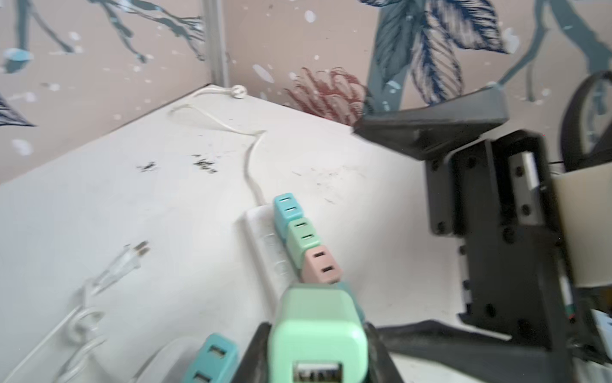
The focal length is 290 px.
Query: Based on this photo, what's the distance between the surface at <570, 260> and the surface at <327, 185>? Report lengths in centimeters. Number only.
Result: 38.0
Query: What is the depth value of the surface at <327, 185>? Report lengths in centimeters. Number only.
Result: 50.5
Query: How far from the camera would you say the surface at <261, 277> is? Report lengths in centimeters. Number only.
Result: 36.4
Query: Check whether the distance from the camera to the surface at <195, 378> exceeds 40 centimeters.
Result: no
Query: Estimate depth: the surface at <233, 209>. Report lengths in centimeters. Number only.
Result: 44.6
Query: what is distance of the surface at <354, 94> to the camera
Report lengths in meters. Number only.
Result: 0.683
